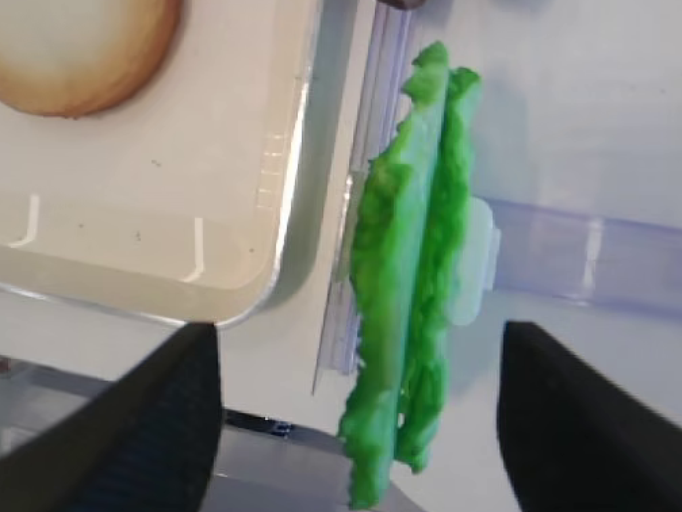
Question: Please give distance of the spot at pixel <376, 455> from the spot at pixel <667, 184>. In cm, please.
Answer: 16.0 cm

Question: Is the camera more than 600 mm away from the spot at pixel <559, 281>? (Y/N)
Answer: N

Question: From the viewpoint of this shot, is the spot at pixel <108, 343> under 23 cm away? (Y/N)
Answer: N

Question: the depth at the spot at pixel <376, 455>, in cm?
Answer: 14.1 cm

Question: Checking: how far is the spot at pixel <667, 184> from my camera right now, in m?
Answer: 0.235 m

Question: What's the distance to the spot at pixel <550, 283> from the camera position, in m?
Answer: 0.247 m

